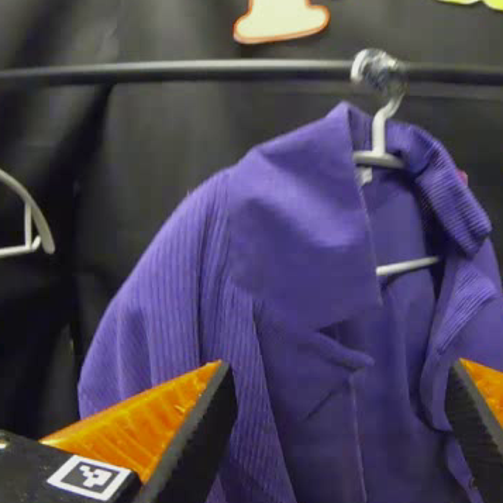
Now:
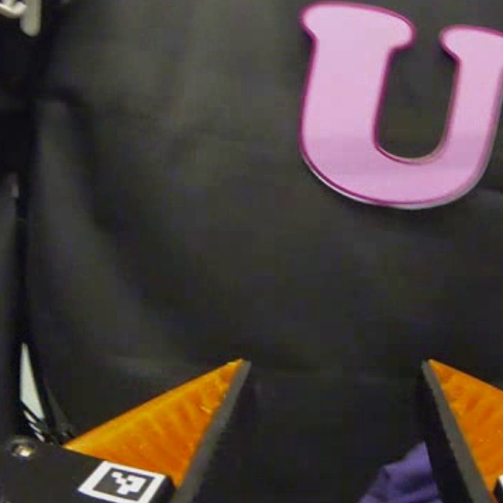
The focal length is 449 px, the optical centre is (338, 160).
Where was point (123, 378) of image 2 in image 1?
hidden
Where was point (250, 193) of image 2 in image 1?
hidden
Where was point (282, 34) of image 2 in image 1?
hidden
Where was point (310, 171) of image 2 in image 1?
hidden
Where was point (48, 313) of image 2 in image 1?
hidden
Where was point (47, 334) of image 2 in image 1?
hidden
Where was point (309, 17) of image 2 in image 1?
hidden
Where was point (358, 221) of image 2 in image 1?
hidden
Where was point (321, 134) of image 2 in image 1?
hidden
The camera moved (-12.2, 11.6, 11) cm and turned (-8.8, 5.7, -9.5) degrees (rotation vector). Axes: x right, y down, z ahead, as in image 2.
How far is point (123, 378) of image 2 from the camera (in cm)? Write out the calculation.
Same point in image 1: hidden, so can't triangulate
Estimated depth ~ 46.7 cm
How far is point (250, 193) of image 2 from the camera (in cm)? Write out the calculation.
Same point in image 1: hidden, so can't triangulate
Estimated depth ~ 51.2 cm
